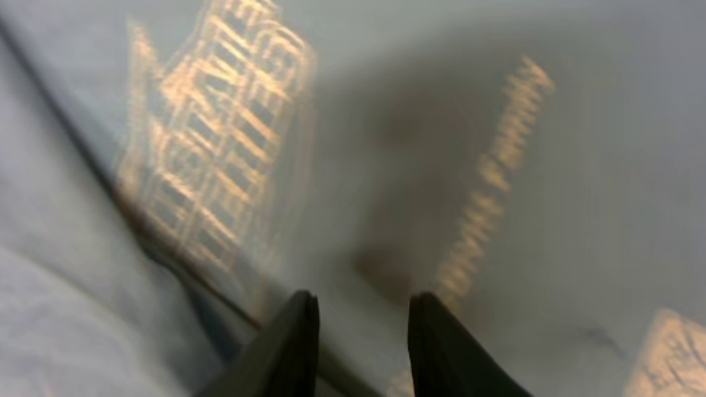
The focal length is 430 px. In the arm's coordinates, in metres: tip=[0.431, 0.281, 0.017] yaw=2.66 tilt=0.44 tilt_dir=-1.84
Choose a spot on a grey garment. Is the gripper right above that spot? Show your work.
Grey garment: at (69, 323)
Going straight down, the gripper lands at: (368, 287)
Offset right in the image ≈ -0.088 m
Offset up in the image ≈ -0.015 m
Image right, in the arm's axes = (cos(yaw), sin(yaw)) = (cos(2.66), sin(2.66)) = (-0.886, 0.463)
Image up, in the arm's axes = (-sin(yaw), cos(yaw)) = (-0.463, -0.886)
Move = offset right × image right + offset up × image up = -0.088 × (-0.886, 0.463) + (-0.015) × (-0.463, -0.886) = (0.085, -0.027) m
New position = tip + move = (0.431, 0.281) + (0.085, -0.027) = (0.516, 0.254) m
Length of the move = √(0.085² + (-0.027)²) = 0.089 m
Lined up (within 0.02 m)? 0.089 ≥ 0.02, so no
